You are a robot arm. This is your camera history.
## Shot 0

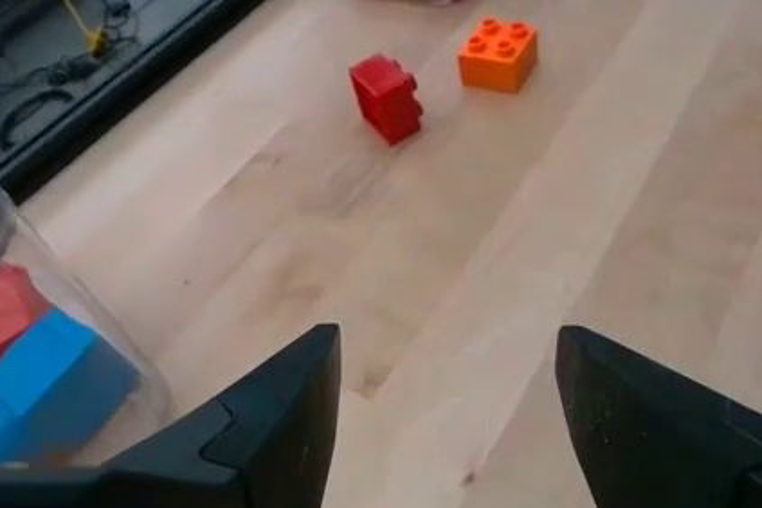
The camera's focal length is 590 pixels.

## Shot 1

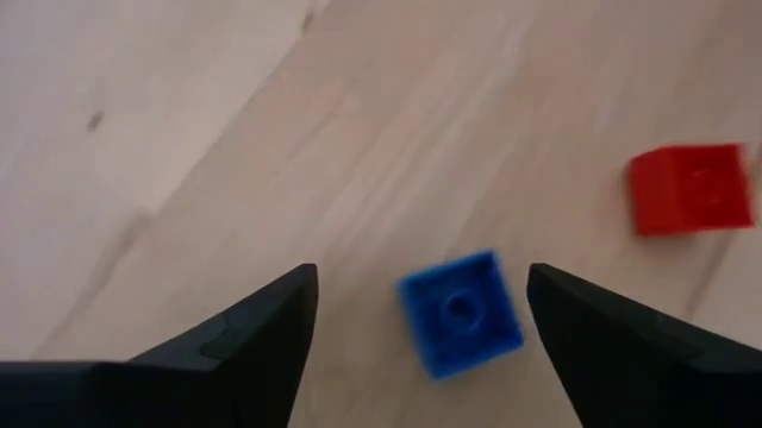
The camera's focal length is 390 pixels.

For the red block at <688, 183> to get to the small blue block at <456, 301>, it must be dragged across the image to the left.
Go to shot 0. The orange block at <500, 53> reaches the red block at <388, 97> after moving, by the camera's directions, 56 mm left, 26 mm down and 12 mm back.
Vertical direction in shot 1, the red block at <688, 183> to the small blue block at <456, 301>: down.
